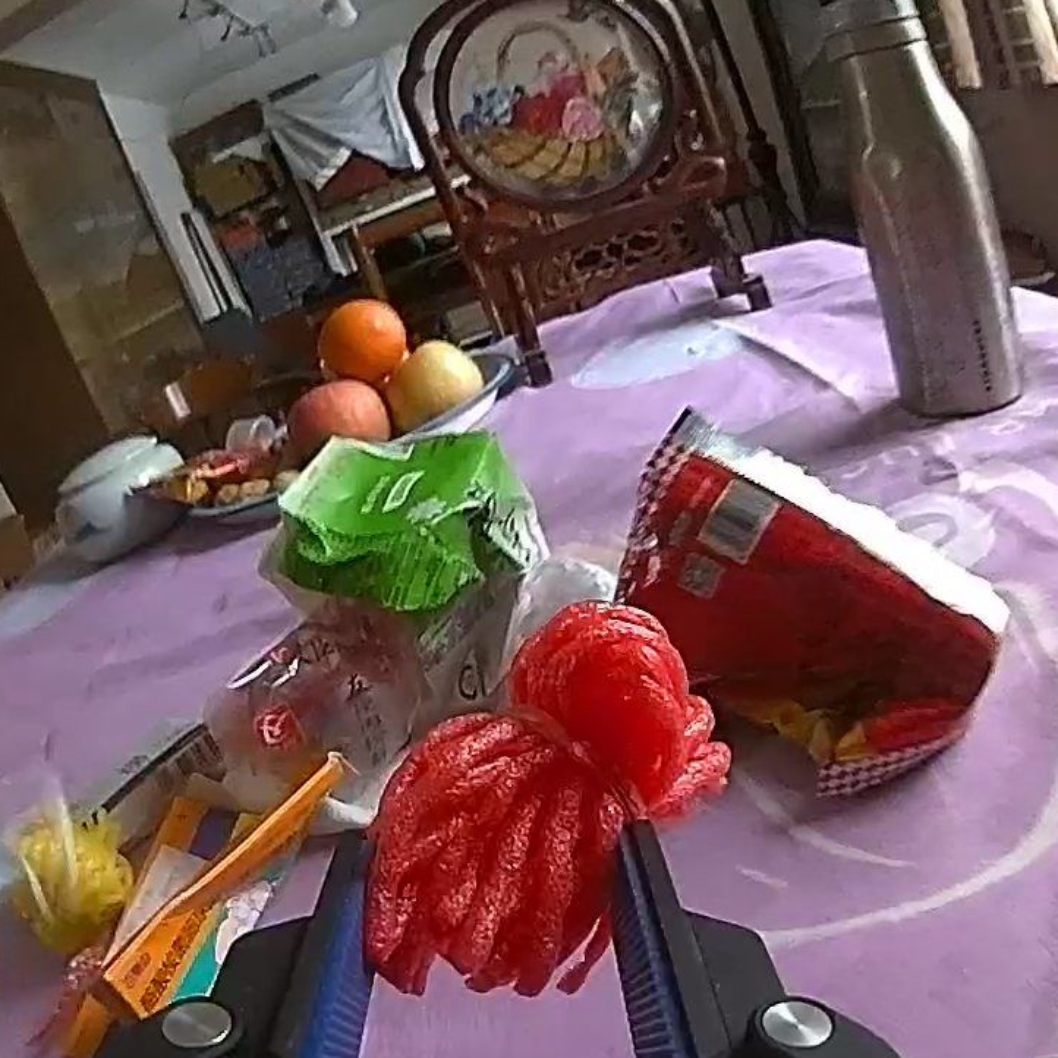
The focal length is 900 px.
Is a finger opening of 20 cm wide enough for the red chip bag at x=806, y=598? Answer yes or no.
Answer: Yes.
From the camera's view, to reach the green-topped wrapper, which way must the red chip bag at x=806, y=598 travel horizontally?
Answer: Left.
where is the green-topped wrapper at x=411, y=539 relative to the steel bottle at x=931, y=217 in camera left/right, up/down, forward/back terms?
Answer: 22.6 cm to the left, 16.7 cm down, 9.7 cm back.
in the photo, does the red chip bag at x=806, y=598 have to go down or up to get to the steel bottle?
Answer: Up.
